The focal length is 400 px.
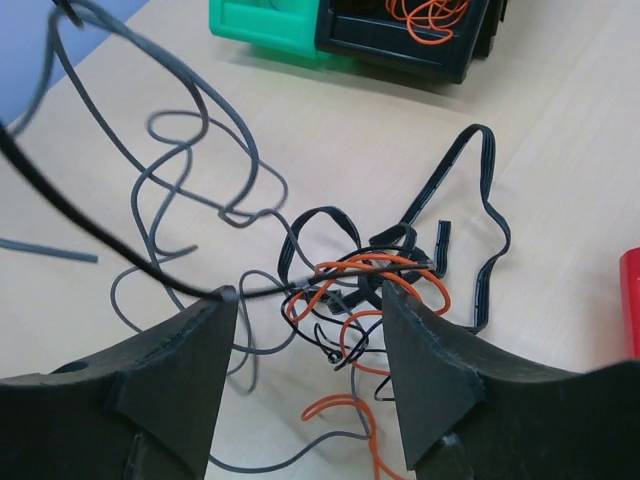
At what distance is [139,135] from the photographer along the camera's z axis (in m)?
0.371

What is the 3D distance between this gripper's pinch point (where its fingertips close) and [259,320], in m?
0.106

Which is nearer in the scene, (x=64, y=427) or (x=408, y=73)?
(x=64, y=427)

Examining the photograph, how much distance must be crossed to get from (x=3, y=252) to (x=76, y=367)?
358 millimetres

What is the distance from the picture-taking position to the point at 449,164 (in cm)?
24.8

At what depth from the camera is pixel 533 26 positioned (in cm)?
30.0

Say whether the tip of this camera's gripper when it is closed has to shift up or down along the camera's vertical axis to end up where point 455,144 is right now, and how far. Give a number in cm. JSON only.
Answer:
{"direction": "up", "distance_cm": 8.2}

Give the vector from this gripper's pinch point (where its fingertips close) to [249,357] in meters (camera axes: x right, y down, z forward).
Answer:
(-0.038, 0.049, 0.086)

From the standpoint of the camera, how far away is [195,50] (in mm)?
416

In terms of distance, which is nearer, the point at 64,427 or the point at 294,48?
the point at 64,427

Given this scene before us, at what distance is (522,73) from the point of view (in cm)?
28.1

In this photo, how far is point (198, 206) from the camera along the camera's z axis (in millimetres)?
306

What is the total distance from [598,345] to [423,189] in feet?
0.409

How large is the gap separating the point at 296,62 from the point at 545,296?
0.928 feet

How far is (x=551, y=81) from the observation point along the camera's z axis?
0.271 meters

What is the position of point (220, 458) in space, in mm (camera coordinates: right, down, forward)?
(-55, 117, 212)

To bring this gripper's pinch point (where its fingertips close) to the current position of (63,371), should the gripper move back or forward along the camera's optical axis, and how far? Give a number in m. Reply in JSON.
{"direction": "back", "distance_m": 0.078}

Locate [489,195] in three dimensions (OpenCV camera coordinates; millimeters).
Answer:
(103, -29, 243)

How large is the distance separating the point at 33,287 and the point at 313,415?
0.841 feet

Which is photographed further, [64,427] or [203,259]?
[203,259]

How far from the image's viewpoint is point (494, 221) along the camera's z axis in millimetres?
234

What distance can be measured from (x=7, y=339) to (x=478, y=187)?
35.6 cm

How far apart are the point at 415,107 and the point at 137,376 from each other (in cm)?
27.5

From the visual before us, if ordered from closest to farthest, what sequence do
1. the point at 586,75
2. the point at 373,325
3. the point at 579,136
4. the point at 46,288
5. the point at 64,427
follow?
the point at 64,427 < the point at 373,325 < the point at 579,136 < the point at 586,75 < the point at 46,288

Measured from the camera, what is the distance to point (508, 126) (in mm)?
263

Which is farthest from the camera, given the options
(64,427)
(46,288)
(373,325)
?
(46,288)

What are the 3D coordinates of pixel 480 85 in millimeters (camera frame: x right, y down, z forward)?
(116, -115, 286)
